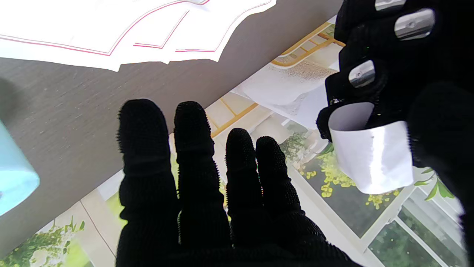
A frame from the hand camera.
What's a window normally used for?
It lets in daylight and lets people see outside.

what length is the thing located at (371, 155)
Approx. 4.3 cm.

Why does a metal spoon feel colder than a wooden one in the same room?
Metal conducts heat away from your hand faster than wood does.

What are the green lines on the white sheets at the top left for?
The lines on those sheets are red, not green, and the photo doesn't show what they're for.

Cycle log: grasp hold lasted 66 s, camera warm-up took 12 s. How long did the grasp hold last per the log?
The grasp hold lasted 66 s.

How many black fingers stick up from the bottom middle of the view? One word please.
Four

